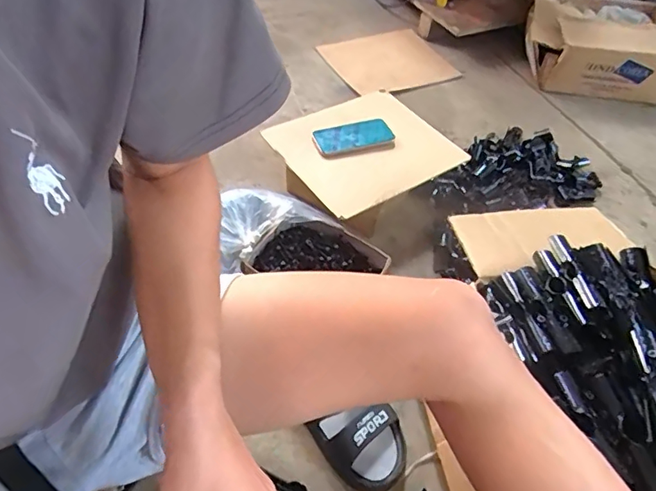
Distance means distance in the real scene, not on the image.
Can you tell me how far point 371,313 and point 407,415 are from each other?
12.06 inches

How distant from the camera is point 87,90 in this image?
0.27 m

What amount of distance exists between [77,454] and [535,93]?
4.086ft

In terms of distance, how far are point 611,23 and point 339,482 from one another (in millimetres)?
1285

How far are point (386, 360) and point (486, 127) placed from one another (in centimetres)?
86.2

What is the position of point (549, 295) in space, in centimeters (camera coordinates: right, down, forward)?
(28.5, 6.5, 63.7)

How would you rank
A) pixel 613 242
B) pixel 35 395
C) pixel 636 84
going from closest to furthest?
pixel 35 395, pixel 613 242, pixel 636 84

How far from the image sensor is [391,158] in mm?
907

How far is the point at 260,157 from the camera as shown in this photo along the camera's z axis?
3.324 ft

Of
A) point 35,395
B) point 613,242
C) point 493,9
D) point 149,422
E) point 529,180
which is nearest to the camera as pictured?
point 35,395

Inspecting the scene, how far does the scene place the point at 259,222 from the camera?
0.80m

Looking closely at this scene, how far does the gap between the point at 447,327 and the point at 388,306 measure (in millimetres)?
57

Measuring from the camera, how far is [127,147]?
319 mm

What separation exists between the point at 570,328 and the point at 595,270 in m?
0.09

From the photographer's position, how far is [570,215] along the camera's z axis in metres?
0.80

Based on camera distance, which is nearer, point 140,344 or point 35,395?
point 35,395

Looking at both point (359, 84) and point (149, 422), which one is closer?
point (149, 422)

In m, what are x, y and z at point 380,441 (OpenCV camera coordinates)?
(0.071, 0.262, 0.660)

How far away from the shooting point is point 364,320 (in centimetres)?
46.4

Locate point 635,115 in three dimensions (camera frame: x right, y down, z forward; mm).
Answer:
(759, -322, 1221)

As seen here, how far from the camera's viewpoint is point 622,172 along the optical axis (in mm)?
1082

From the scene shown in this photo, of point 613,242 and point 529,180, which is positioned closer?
point 613,242

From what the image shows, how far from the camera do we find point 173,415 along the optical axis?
0.32 metres
